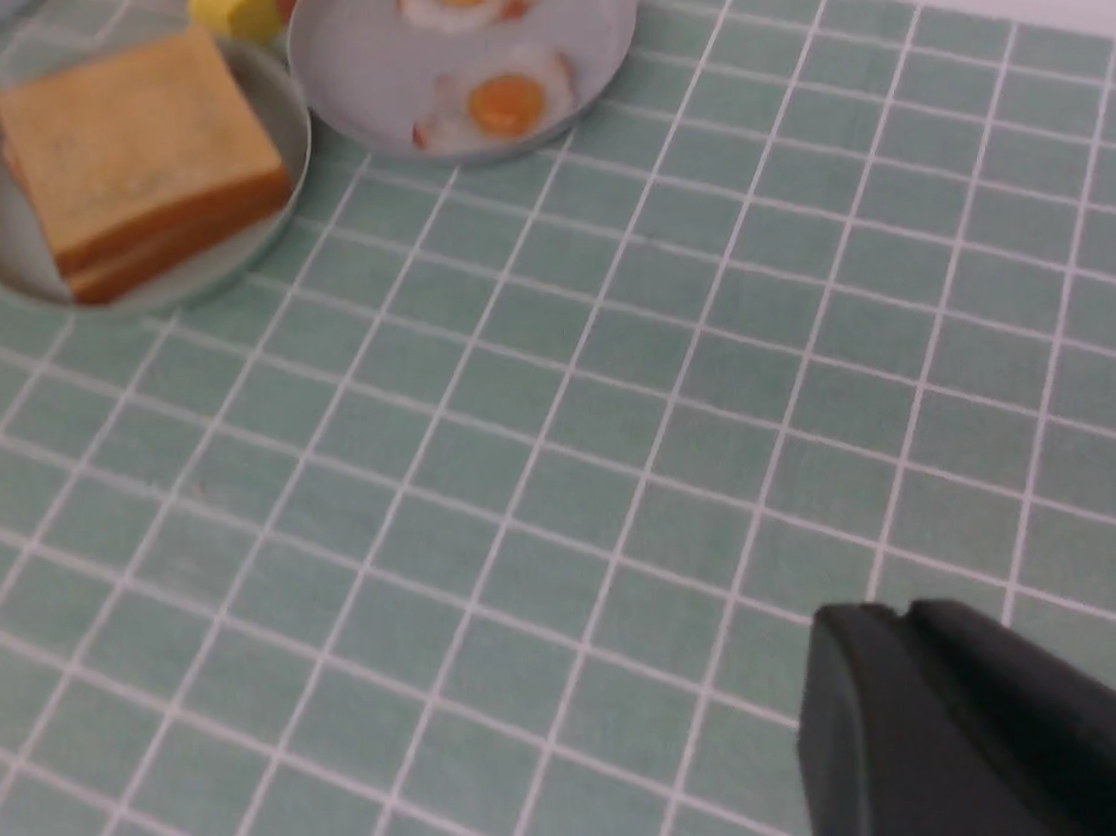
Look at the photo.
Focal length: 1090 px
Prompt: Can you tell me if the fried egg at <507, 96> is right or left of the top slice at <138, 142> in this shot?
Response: Right

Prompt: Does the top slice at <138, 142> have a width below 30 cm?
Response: Yes

